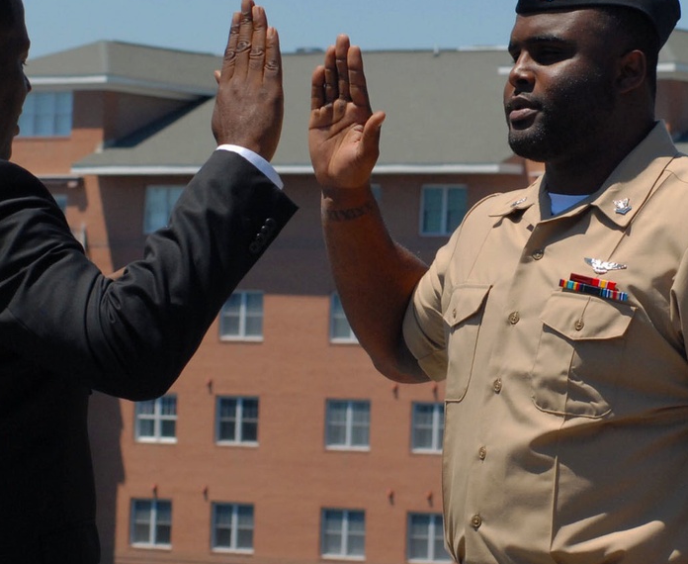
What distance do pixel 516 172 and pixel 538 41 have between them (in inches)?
1505

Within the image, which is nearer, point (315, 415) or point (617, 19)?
point (617, 19)

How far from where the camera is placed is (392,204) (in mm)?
42107

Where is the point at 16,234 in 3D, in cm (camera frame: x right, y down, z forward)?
(-47, -7, 237)

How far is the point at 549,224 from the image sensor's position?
3.39m

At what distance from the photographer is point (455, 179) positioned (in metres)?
42.0

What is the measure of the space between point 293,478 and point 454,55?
13.7 m

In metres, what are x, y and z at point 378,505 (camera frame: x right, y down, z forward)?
(0.88, 5.75, 42.02)

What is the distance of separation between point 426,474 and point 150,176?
37.6 ft

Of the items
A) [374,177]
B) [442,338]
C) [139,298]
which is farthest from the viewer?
[374,177]

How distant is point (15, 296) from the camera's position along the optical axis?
235cm

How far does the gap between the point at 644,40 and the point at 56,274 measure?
63.7 inches

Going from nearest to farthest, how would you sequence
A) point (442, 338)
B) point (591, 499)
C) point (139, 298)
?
point (139, 298), point (591, 499), point (442, 338)

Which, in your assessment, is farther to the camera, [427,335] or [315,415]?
[315,415]

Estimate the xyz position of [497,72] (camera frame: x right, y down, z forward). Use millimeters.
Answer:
(4413, -6001, 46856)

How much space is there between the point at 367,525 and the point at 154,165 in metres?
11.4

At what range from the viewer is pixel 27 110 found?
48453 millimetres

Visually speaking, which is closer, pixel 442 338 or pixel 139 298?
pixel 139 298

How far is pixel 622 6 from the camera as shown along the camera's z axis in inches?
135

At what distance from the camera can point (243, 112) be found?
2.63 metres

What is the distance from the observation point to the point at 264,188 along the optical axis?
253cm

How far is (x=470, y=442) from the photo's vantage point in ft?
11.0

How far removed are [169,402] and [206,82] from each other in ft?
35.4
